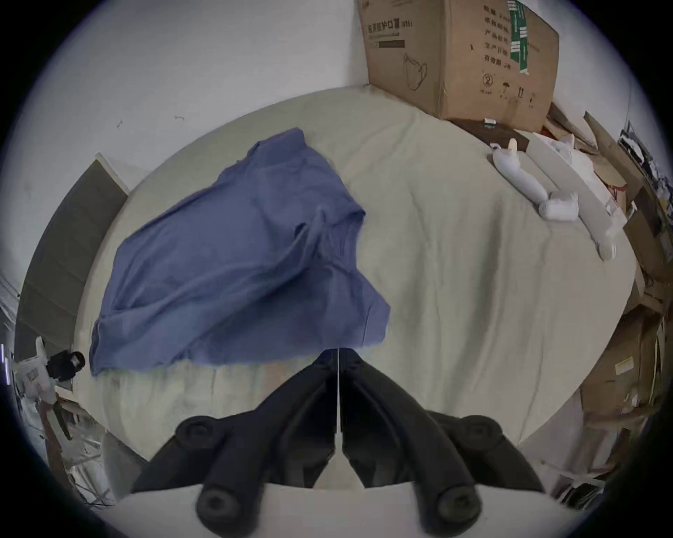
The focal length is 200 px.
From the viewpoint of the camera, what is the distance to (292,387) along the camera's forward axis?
6.9 cm

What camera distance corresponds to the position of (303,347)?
0.163 metres

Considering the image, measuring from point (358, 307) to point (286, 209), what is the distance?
0.514 ft

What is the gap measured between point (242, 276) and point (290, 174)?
7.11 inches

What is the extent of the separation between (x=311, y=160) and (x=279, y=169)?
0.055 metres

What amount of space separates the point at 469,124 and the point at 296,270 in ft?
1.857

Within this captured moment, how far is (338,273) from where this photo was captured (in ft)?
0.614

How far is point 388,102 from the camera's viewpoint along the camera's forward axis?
46.0cm

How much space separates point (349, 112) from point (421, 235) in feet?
1.463

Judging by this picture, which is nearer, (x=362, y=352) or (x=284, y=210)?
(x=362, y=352)

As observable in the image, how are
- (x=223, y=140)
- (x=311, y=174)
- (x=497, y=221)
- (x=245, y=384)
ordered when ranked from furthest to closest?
(x=223, y=140)
(x=311, y=174)
(x=497, y=221)
(x=245, y=384)

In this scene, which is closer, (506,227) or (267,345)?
(267,345)

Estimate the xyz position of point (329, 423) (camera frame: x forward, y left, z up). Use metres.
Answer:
(0.076, 0.003, -0.073)

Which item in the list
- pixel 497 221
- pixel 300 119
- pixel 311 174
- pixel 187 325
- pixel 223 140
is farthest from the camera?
pixel 223 140

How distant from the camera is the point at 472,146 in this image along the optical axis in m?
0.296

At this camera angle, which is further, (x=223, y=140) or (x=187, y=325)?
(x=223, y=140)

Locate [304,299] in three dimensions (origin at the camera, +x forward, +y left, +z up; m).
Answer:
(0.182, 0.030, -0.028)

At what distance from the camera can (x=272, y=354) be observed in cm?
16.4

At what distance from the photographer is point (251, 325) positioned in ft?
0.585

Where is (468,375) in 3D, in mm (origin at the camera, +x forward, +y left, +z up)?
(137, -119, -95)

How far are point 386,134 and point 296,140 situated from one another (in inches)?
7.05

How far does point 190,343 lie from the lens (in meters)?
0.173

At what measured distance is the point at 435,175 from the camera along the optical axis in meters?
0.257
